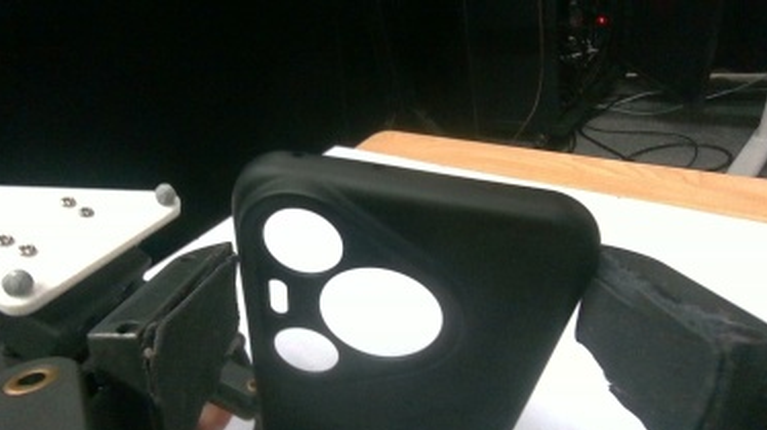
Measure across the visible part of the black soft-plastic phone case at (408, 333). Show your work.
True size ≈ 6.4 cm
Opposite edges: (247, 308), (549, 355)
Apparent size = sqrt((549 - 247)^2 + (355 - 308)^2) = 306 px
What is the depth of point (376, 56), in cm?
149.5
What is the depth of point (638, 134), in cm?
162.1
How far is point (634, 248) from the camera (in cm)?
35.3
